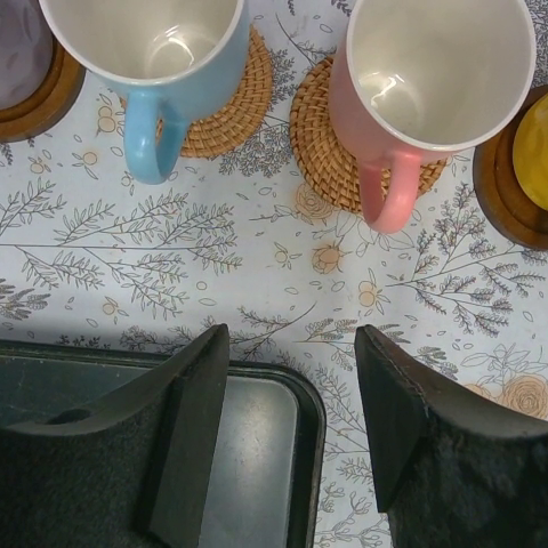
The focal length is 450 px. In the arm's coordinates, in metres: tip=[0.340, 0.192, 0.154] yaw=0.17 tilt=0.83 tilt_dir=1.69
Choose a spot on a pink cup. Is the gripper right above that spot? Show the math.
Pink cup: pixel (430, 77)
Where the gripper would land: (282, 297)
Gap right in the image ≈ 0.085 m
Gap up in the image ≈ 0.130 m
Image right, in the arm's axes = (cos(yaw), sin(yaw)) = (cos(0.17), sin(0.17)) = (0.986, 0.169)
Image up, in the arm's axes = (-sin(yaw), cos(yaw)) = (-0.169, 0.986)
Move = gap right · image right + gap up · image up = 0.085 · (0.986, 0.169) + 0.130 · (-0.169, 0.986) = (0.062, 0.143) m
Goal = tip + move = (0.340, 0.192) + (0.062, 0.143) = (0.402, 0.335) m
Length of the move = √(0.062² + 0.143²) = 0.156 m
Lined up (within 0.02 m)? 0.156 ≥ 0.02, so no
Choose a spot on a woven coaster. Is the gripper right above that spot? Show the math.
Woven coaster: pixel (327, 164)
Where the gripper would land: (282, 297)
Gap right in the image ≈ 0.029 m
Gap up in the image ≈ 0.085 m
Image right, in the arm's axes = (cos(yaw), sin(yaw)) = (cos(0.17), sin(0.17)) = (0.986, 0.169)
Image up, in the arm's axes = (-sin(yaw), cos(yaw)) = (-0.169, 0.986)
Move = gap right · image right + gap up · image up = 0.029 · (0.986, 0.169) + 0.085 · (-0.169, 0.986) = (0.014, 0.089) m
Goal = tip + move = (0.340, 0.192) + (0.014, 0.089) = (0.354, 0.281) m
Length of the move = √(0.014² + 0.089²) = 0.090 m
Lined up (within 0.02 m)? 0.090 ≥ 0.02, so no
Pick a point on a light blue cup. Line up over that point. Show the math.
Light blue cup: pixel (171, 56)
Where the gripper would land: (282, 297)
Gap right in the image ≈ -0.067 m
Gap up in the image ≈ 0.151 m
Image right, in the arm's axes = (cos(yaw), sin(yaw)) = (cos(0.17), sin(0.17)) = (0.986, 0.169)
Image up, in the arm's axes = (-sin(yaw), cos(yaw)) = (-0.169, 0.986)
Move = gap right · image right + gap up · image up = -0.067 · (0.986, 0.169) + 0.151 · (-0.169, 0.986) = (-0.092, 0.138) m
Goal = tip + move = (0.340, 0.192) + (-0.092, 0.138) = (0.248, 0.330) m
Length of the move = √((-0.092)² + 0.138²) = 0.166 m
Lined up before the move (within 0.02 m)? 0.166 ≥ 0.02, so no
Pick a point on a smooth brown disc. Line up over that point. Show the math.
Smooth brown disc: pixel (516, 217)
Where the gripper would land: (282, 297)
Gap right in the image ≈ 0.154 m
Gap up in the image ≈ 0.053 m
Image right, in the arm's axes = (cos(yaw), sin(yaw)) = (cos(0.17), sin(0.17)) = (0.986, 0.169)
Image up, in the arm's axes = (-sin(yaw), cos(yaw)) = (-0.169, 0.986)
Move = gap right · image right + gap up · image up = 0.154 · (0.986, 0.169) + 0.053 · (-0.169, 0.986) = (0.143, 0.078) m
Goal = tip + move = (0.340, 0.192) + (0.143, 0.078) = (0.483, 0.270) m
Length of the move = √(0.143² + 0.078²) = 0.163 m
Lined up before the move (within 0.02 m)? 0.163 ≥ 0.02, so no
